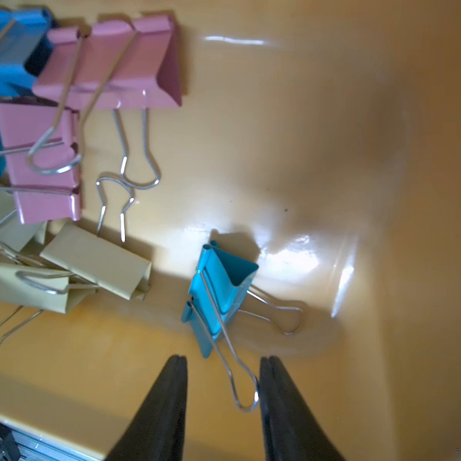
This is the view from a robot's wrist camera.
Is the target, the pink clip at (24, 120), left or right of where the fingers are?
left

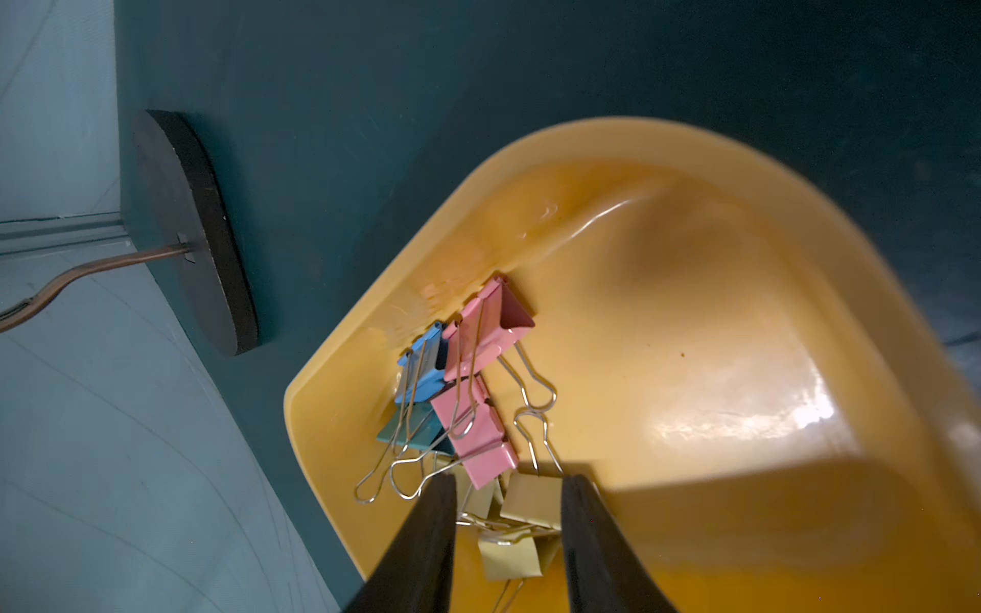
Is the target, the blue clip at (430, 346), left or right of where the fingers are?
left

